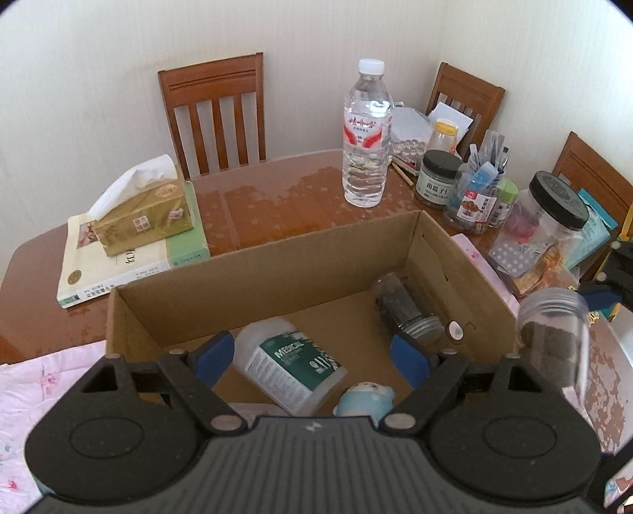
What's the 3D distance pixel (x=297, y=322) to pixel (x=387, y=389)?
119 mm

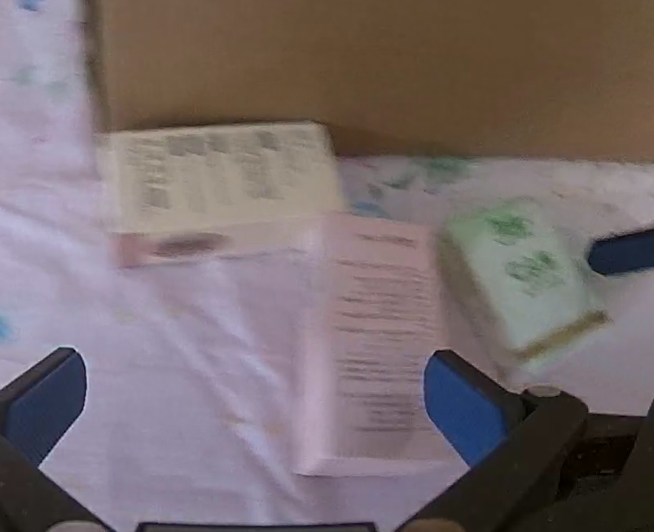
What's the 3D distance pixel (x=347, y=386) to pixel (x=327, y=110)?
102 mm

